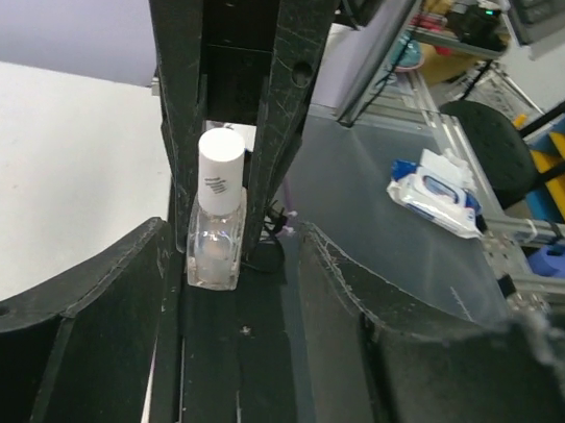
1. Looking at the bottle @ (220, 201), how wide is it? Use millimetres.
20
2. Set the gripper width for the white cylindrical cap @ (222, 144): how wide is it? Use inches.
0.6
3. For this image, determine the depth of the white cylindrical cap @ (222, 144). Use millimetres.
151
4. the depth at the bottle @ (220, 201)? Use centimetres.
16.2
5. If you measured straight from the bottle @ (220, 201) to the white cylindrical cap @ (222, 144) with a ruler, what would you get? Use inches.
0.9
